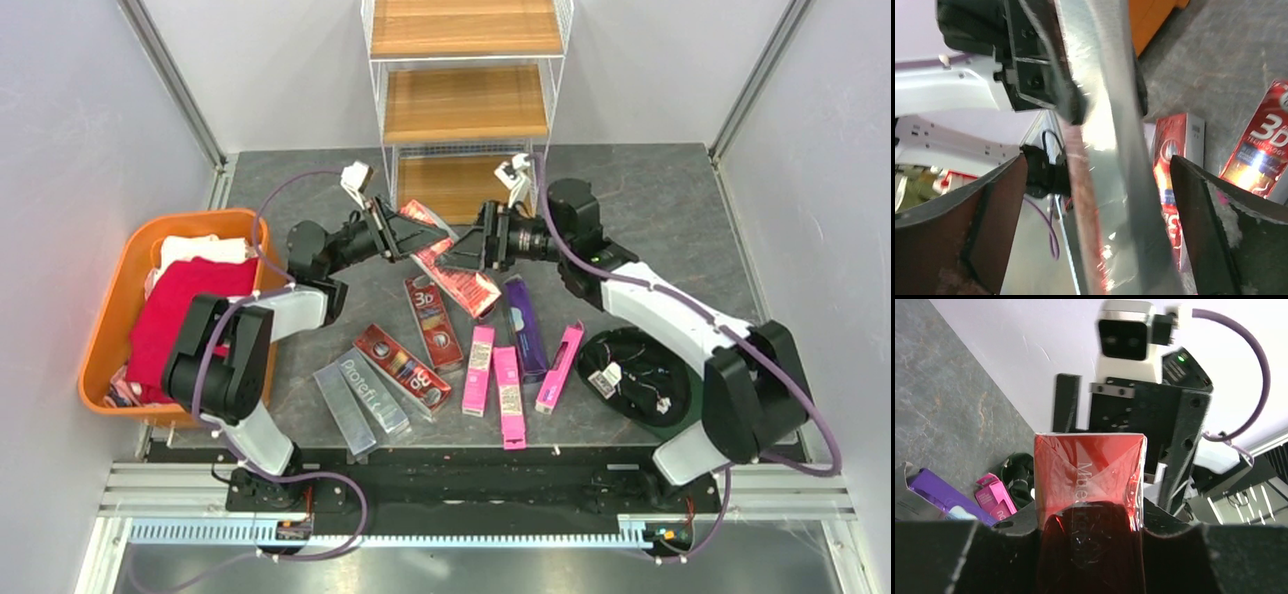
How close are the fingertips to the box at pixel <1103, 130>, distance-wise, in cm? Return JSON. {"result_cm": 3.9}
